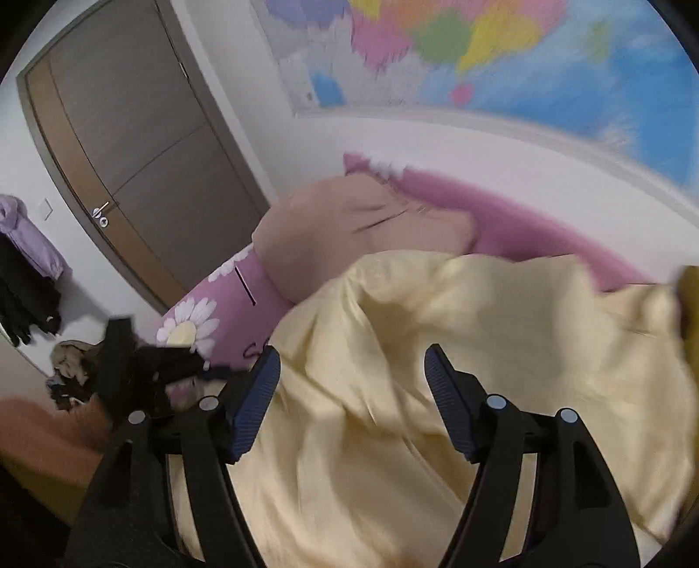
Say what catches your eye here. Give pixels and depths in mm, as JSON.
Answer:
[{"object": "brown door", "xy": [140, 153], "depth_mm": 880}, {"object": "yellow shirt", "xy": [502, 342], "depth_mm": 208}]

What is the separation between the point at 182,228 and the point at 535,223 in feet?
4.819

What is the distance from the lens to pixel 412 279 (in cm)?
24.3

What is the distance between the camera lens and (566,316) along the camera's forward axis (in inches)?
7.33

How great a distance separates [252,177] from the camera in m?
1.291

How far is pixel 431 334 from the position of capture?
233mm

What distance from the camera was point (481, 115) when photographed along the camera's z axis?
9.89 inches

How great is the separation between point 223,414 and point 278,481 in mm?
172

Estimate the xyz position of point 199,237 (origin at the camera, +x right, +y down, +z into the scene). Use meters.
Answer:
(-0.824, -0.264, 1.295)

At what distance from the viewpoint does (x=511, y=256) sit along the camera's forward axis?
0.317 meters

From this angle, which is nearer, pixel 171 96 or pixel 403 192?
pixel 403 192

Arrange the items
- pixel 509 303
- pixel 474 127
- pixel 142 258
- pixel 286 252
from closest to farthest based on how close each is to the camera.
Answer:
pixel 509 303
pixel 474 127
pixel 286 252
pixel 142 258

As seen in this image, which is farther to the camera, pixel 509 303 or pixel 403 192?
pixel 403 192

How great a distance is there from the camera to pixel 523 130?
220mm

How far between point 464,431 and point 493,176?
0.341 m

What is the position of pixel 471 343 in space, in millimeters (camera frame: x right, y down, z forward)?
(105, 50, 217)

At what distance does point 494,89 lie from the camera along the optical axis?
0.209m

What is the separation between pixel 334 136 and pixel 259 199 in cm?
95.7
